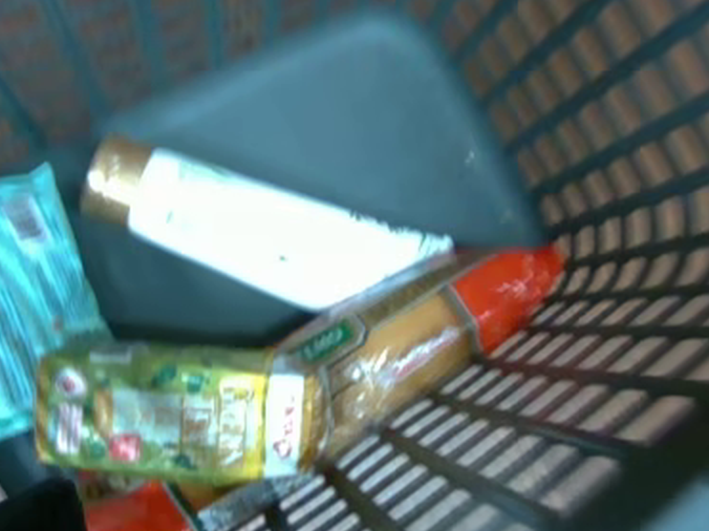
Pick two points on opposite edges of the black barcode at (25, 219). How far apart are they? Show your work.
Real size ≈ 2.5 cm
Edges: (16, 198), (35, 242)
Apparent size = sqrt((35 - 16)^2 + (242 - 198)^2) = 48 px
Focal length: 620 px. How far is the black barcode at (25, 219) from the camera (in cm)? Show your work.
Depth = focal length * real size / apparent size = 620 * 2.5 / 48 = 32.3 cm
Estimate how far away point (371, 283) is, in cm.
37.2
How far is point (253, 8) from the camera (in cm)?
33.4
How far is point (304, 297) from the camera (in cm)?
36.7
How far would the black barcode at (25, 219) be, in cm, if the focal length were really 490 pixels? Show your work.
Depth = focal length * real size / apparent size = 490 * 2.5 / 48 = 25.5 cm
